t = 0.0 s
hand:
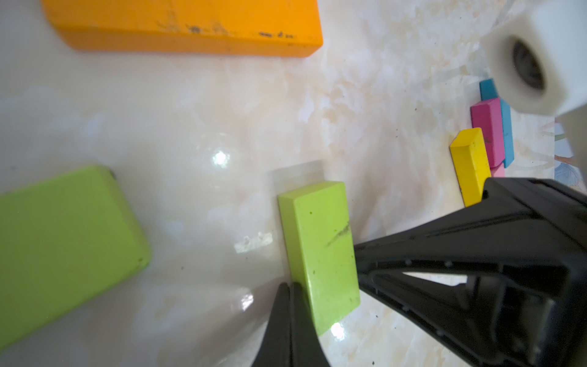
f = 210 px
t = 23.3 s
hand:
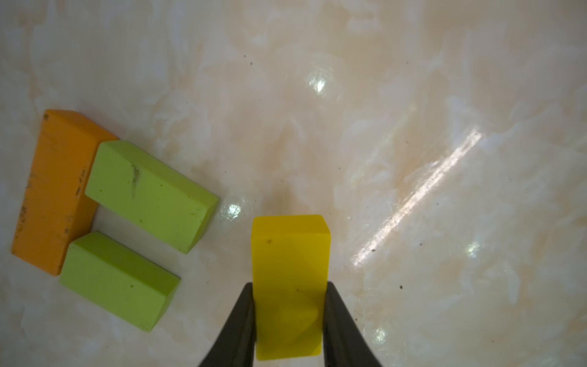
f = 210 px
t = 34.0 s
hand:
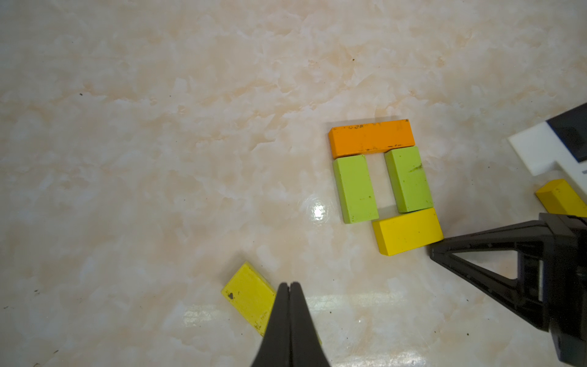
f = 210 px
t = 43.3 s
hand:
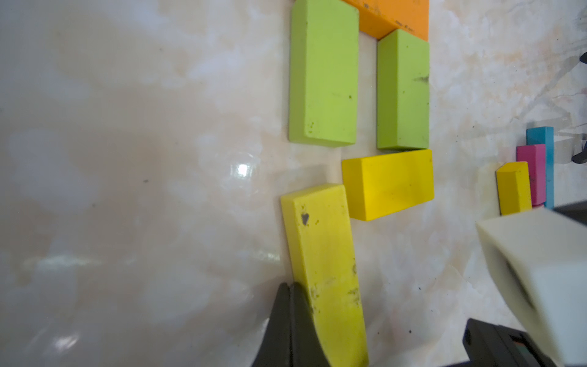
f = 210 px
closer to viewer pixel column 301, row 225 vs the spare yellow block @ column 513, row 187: pixel column 301, row 225
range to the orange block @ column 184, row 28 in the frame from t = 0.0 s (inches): 2.4
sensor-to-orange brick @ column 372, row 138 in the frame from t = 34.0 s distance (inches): 8.3
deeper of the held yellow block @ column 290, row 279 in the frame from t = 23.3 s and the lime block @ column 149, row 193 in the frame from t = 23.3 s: lime block
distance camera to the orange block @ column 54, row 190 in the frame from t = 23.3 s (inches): 4.2
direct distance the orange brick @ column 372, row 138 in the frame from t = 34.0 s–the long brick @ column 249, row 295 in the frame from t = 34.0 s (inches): 7.0
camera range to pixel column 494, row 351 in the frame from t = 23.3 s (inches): 4.9
